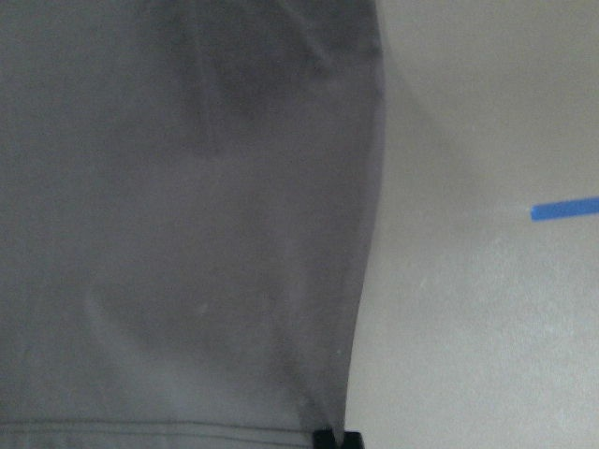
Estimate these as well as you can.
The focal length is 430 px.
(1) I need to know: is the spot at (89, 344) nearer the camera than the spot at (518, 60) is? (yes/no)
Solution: no
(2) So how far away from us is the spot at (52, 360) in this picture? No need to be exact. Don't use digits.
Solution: two hundred ninety-one millimetres
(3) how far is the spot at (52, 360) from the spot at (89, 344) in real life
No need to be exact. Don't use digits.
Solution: thirty millimetres
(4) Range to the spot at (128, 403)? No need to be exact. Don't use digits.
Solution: two hundred seventy-seven millimetres
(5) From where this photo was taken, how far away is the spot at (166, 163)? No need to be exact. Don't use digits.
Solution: two hundred eighty-four millimetres
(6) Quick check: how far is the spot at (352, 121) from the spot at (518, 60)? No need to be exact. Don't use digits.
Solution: ninety-nine millimetres
